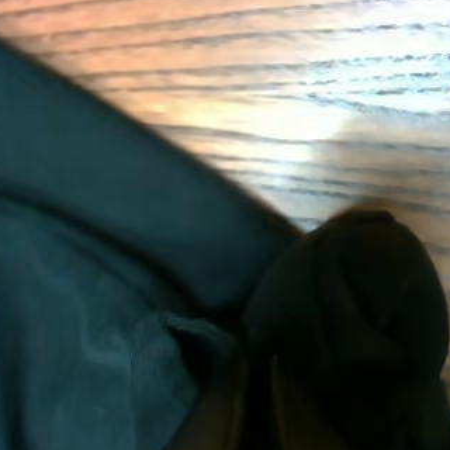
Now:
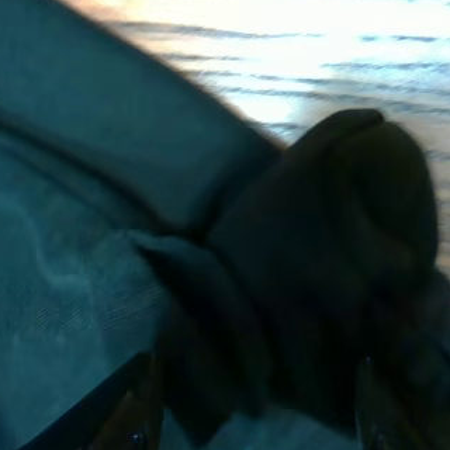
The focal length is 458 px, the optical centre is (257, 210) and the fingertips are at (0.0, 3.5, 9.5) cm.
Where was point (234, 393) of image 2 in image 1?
out of view
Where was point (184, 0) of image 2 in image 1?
[224, 109]
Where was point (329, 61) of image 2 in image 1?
[353, 165]
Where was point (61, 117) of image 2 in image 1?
[112, 207]
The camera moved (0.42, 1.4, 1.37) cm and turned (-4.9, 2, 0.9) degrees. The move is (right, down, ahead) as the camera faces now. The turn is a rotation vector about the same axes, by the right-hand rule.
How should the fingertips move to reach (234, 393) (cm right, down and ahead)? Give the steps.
In image 1: out of view, so can't triangulate
Depth ≈ 11.0 cm
Right of the camera = (x - centre x) × depth / focal length = (234 - 257) × 11.0 / 458 = -0.6 cm
Down from the camera = (y - centre y) × depth / focal length = (393 - 210) × 11.0 / 458 = 4.4 cm
Offset = (right, down, depth) - fingertips = (-0.6, 4.4, 11.0) - (0.0, 3.5, 9.5) = (-0.6, 0.9, 1.5) cm
Would the fingertips close on that exact spot? maybe
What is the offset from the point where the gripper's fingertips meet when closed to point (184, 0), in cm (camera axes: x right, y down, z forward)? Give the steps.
In image 1: (224, 109)
Lens distortion: small
Corrected for the turn = (224, 109) rotated by (4.9, -2, -0.9) degrees = (205, 67)
Disparity in y = 67 - 0 = 67 px
Pixels from centre = 67 - 210 = -143 px
Depth = (focal length × move down - pixels from centre × move ahead) / disparity = (458 × 1.4 - (-143) × 1.37) / 67 = (641.2 - (-195.91)) / 67 = 837.11 / 67 = 12.5 cm
Right of the camera = (x - centre x) × depth / focal length = (184 - 257) × 12.5 / 458 = -2.0 cm
Down from the camera = (y - centre y) × depth / focal length = (0 - 210) × 12.5 / 458 = -5.7 cm
Offset = (right, down, depth) - fingertips = (-2.0, -5.7, 12.5) - (0.0, 3.5, 9.5) = (-2.0, -9.2, 3.0) cm
Would the fingertips close on that exact spot? no
